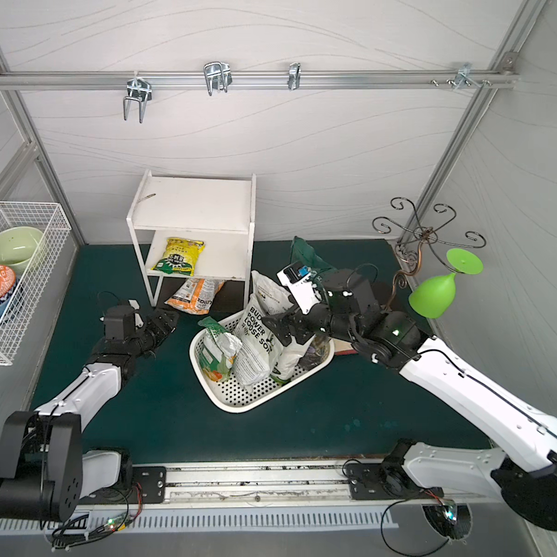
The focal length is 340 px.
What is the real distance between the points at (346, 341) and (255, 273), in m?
0.298
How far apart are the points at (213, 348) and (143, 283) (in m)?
0.281
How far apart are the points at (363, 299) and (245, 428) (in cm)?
48.2
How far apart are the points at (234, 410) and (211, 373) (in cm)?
12.1
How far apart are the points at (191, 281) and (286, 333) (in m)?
0.459
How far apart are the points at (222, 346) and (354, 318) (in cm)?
36.5
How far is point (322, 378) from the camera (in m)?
0.843
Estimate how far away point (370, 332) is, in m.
0.544
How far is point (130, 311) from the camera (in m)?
0.712
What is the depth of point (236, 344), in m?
0.763
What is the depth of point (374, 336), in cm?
51.1
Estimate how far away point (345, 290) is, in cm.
51.4
